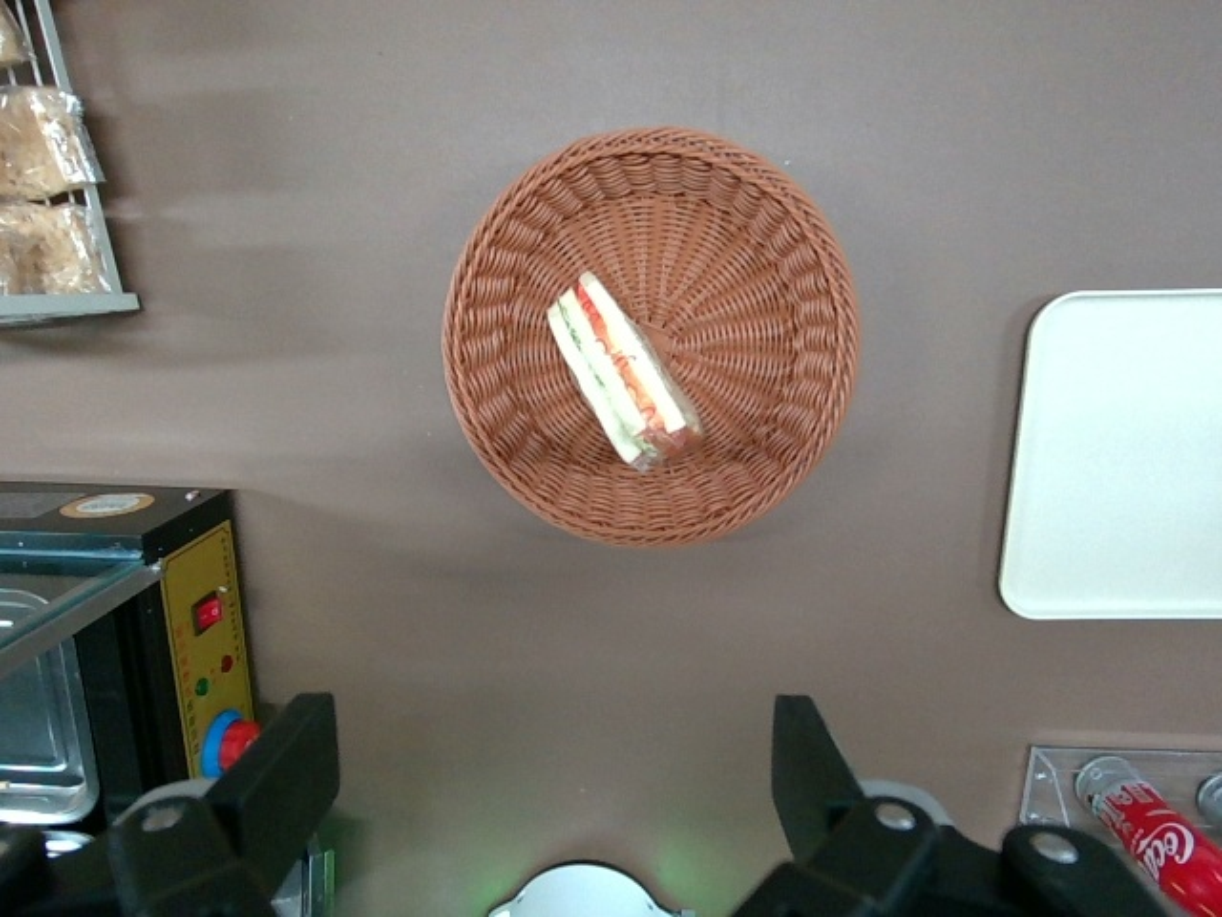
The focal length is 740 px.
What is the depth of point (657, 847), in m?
0.69
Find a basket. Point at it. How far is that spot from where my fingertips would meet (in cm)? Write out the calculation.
Where the fingertips would meet: at (561, 705), depth ≈ 16.3 cm
Basket: at (697, 234), depth ≈ 54.4 cm
Ahead = object depth - fingertip depth = 54.4 - 16.3 = 38.1 cm
Right of the fingertips ≈ 7.2 cm
Down from the fingertips ≈ -22.5 cm
Distance = sqrt(ahead^2 + right^2 + down^2) = sqrt(38.1^2 + 7.2^2 + (-22.5)^2) = 44.8 cm
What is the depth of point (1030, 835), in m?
0.10
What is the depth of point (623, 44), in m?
0.53
